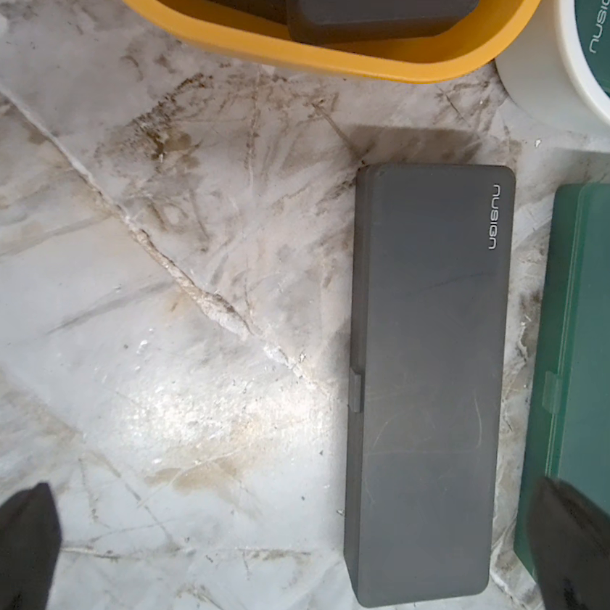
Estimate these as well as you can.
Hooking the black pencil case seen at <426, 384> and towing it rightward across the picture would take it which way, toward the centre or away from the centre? away from the centre
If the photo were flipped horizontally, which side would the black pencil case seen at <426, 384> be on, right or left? left
